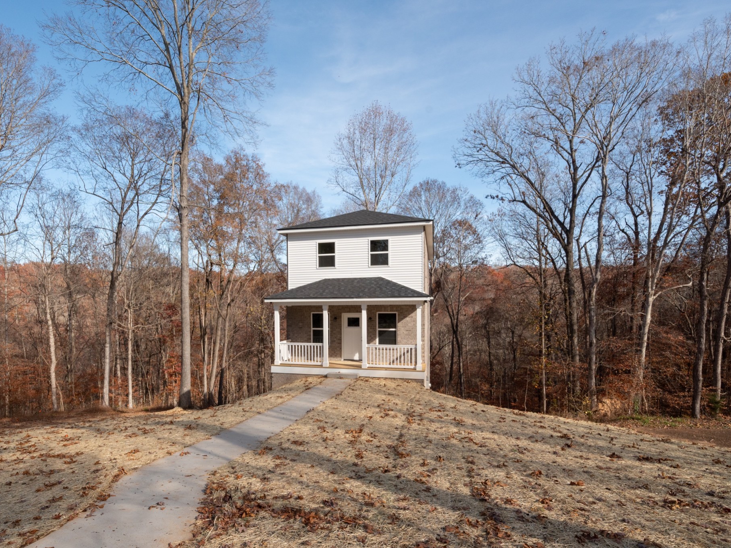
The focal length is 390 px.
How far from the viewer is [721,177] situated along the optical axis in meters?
14.5

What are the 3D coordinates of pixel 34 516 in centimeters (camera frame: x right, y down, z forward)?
(-350, 256, 390)

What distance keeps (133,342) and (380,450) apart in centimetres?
2459

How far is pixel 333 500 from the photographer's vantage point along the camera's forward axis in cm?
446

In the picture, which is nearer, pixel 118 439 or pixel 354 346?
pixel 118 439

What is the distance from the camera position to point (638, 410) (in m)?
14.9

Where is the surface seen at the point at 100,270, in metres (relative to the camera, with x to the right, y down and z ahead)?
(-16.18, -0.20, 22.66)

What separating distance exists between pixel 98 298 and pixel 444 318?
25.1 meters

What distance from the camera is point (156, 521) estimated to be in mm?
3837

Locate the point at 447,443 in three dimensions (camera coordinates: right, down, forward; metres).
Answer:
(1.45, 3.04, 6.96)

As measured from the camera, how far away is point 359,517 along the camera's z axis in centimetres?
408

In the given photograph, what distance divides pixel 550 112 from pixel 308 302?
12.5 meters

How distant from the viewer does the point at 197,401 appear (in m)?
24.4

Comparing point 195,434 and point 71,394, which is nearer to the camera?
point 195,434

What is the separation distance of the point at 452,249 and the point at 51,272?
78.7 feet

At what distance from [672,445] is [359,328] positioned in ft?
32.6

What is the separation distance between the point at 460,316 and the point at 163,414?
24798 millimetres

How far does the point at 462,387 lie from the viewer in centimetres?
2532

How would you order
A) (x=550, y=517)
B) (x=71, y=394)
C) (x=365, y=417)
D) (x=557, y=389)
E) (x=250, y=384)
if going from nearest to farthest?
1. (x=550, y=517)
2. (x=365, y=417)
3. (x=557, y=389)
4. (x=71, y=394)
5. (x=250, y=384)

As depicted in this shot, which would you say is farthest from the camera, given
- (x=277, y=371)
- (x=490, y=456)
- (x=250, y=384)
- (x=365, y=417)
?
(x=250, y=384)

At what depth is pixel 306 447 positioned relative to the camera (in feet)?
21.1

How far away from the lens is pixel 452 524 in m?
4.01

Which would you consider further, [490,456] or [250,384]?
[250,384]
